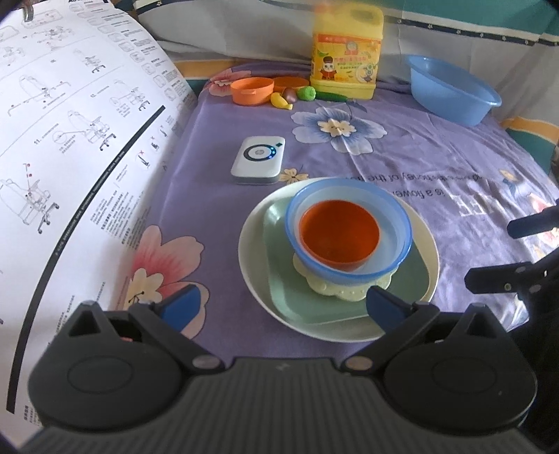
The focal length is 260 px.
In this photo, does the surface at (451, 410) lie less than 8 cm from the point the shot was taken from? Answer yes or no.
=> Yes
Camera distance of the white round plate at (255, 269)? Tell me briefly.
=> 22.0 cm or so.
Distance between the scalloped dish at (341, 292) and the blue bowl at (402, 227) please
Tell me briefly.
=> Straight line: 7.5 cm.
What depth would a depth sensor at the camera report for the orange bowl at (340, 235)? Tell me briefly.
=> I'd say 21.7 cm.
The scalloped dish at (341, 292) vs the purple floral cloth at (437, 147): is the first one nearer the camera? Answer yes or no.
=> Yes
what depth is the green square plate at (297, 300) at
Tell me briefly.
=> Depth: 20.7 cm.
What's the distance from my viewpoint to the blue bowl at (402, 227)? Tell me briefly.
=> It's 20.1 cm away.
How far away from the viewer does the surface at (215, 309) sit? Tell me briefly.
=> I'd say 21.3 cm.
